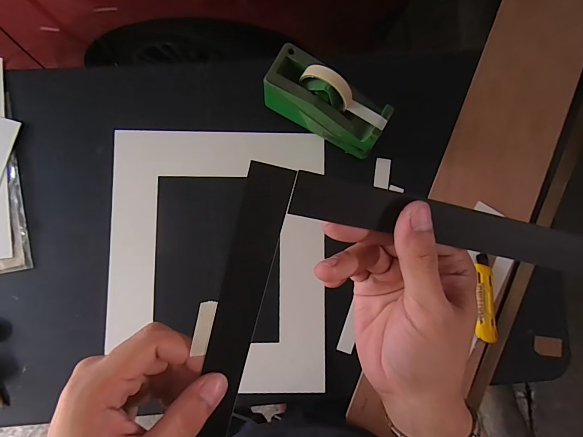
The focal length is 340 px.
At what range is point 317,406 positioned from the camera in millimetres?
574

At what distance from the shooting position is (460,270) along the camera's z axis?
204mm

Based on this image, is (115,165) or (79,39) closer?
(115,165)

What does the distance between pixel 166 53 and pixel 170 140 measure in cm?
45.8

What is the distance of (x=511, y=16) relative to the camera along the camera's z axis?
2.073ft

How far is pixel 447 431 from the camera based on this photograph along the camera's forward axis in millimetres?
204

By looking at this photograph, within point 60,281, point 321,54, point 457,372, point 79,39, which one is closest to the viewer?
point 457,372

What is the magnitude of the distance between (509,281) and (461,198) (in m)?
0.165

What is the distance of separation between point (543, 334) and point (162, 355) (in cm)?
66.1

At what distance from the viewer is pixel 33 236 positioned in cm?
57.8

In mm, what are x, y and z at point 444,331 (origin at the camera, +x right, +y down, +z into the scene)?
(82, 61, 182)

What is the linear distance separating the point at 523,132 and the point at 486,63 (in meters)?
0.144

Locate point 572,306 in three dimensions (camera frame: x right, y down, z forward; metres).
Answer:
(1.202, 0.376, 1.449)

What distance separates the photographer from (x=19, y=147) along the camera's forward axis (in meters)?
0.585

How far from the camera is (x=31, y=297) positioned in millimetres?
570

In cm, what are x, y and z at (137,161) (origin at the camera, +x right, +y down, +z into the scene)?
(-27.2, -10.1, 60.0)

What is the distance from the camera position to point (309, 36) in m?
0.928

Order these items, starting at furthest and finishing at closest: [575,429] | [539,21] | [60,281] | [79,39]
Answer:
[575,429]
[79,39]
[539,21]
[60,281]

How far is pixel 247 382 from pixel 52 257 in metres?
0.393

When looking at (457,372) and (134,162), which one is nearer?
(457,372)

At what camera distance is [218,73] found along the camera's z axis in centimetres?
60.4

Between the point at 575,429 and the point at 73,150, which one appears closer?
the point at 73,150

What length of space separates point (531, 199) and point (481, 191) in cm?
8.8
